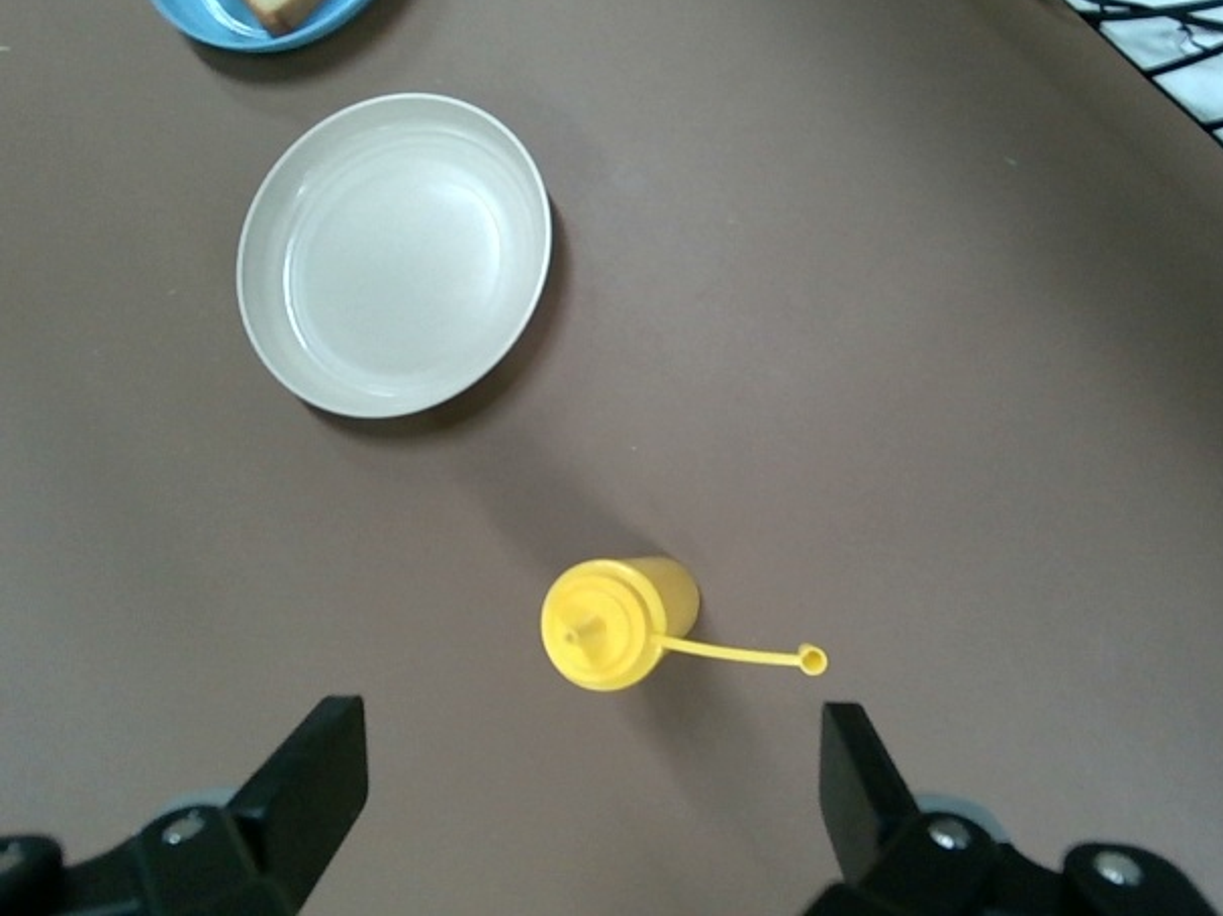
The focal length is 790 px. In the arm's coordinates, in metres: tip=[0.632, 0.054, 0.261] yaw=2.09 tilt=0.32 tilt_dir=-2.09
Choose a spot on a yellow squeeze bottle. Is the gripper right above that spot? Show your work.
Yellow squeeze bottle: at (613, 613)
Where the gripper would land: (677, 652)
Error right in the picture ≈ -0.021 m
Error up in the picture ≈ 0.014 m
Picture right, in the arm's axes = (cos(yaw), sin(yaw)) = (cos(2.09), sin(2.09)) = (-0.496, 0.868)
Picture up, in the arm's axes = (-sin(yaw), cos(yaw)) = (-0.868, -0.496)
Move = error right × picture right + error up × picture up = -0.021 × (-0.496, 0.868) + 0.014 × (-0.868, -0.496) = (-0.002, -0.025) m
Target = tip + move = (0.632, 0.054) + (-0.002, -0.025) = (0.630, 0.029) m
Length of the move = √((-0.002)² + (-0.025)²) = 0.025 m
Lined up (within 0.02 m)? 0.025 ≥ 0.02, so no
